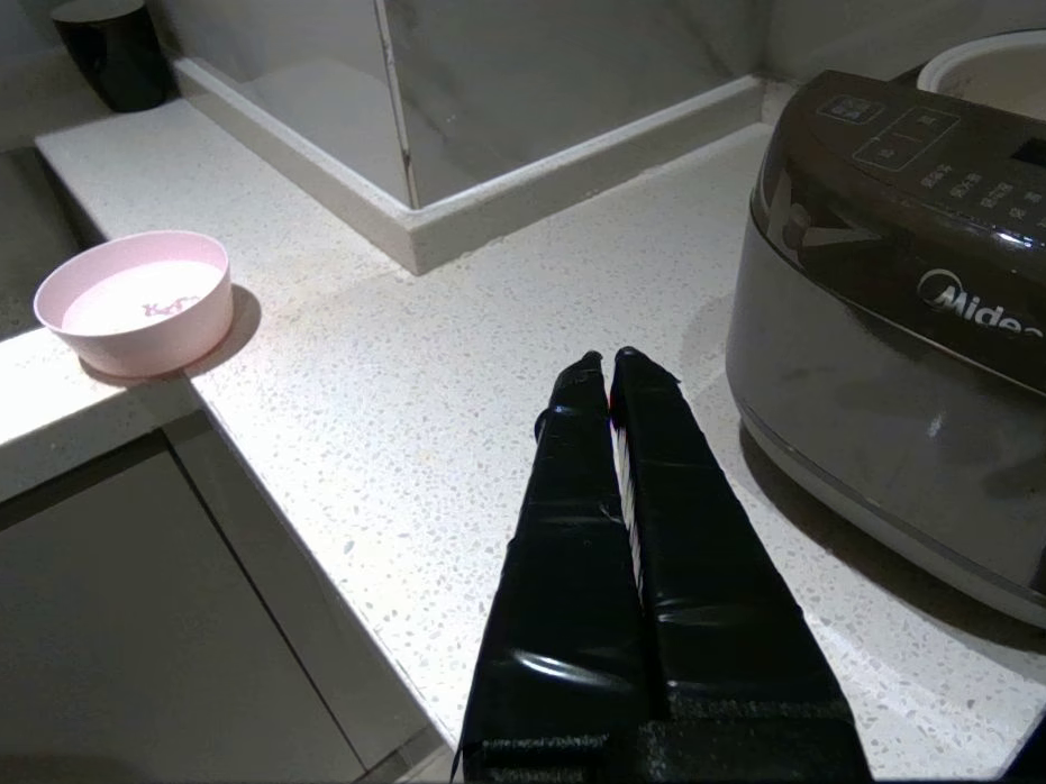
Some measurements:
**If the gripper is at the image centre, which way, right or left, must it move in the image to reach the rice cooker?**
Right.

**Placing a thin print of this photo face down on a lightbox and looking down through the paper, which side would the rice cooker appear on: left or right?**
Left.

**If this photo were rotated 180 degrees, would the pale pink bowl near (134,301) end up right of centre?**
Yes.

